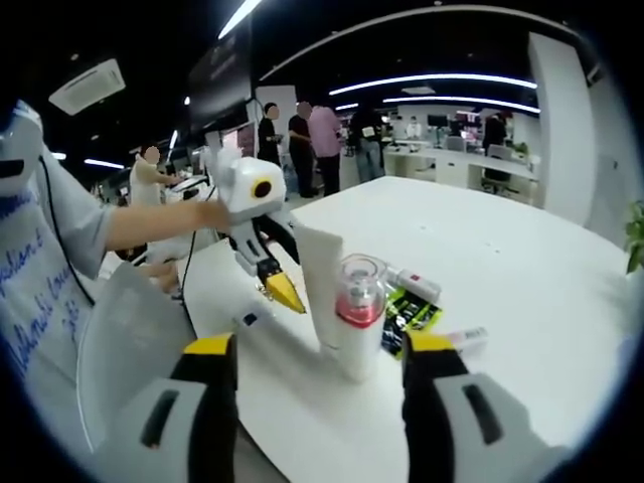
(1) Which is farther out, point (x=285, y=62) or point (x=317, y=237)?
Solution: Point (x=285, y=62).
(2) Point (x=456, y=370) is how far from point (x=285, y=62)?
Solution: 4439 mm.
(3) what depth is point (x=474, y=316) at
Solution: 259 mm.
(4) Along the viewing direction, how far away is point (x=222, y=90)?
Solution: 562 mm.
(5) Need the closer of point (x=330, y=358) and point (x=456, y=370) to the camera.
Solution: Point (x=456, y=370).
(6) Depth of point (x=414, y=83) from the viewer?
Solution: 3792 mm.
